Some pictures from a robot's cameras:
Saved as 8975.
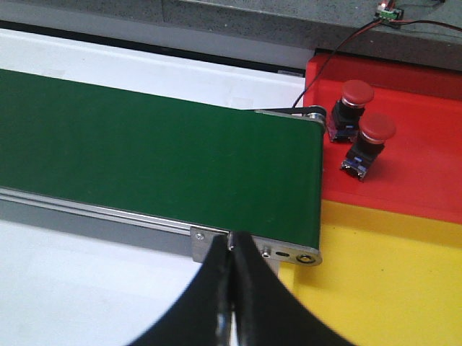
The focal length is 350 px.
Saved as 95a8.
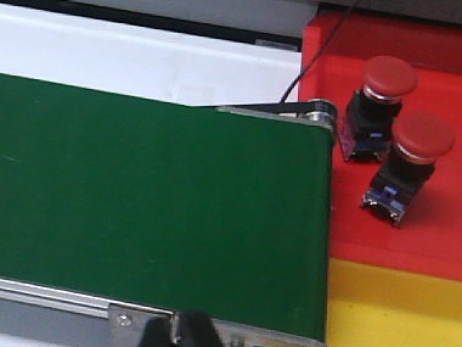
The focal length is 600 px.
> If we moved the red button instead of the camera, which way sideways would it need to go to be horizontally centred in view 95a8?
left
